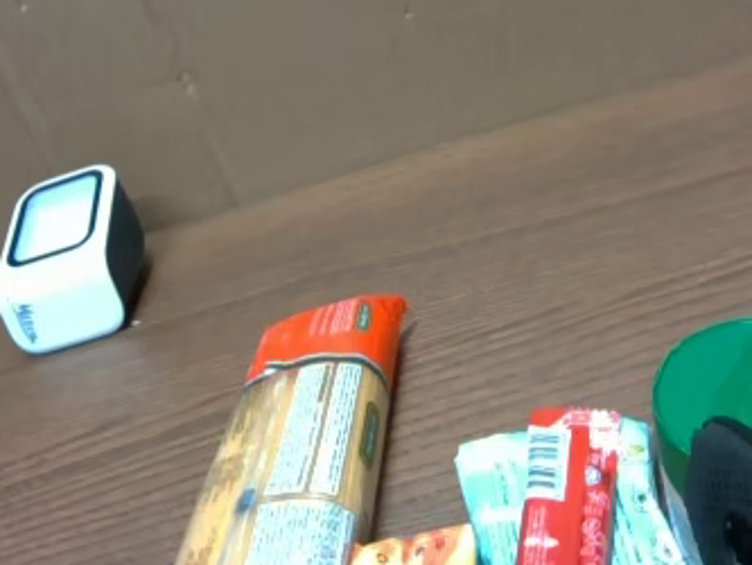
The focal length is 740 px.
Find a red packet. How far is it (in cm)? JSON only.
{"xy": [574, 435], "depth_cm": 26.9}
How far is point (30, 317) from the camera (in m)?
0.52
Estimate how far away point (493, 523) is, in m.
0.26
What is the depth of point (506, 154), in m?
0.57
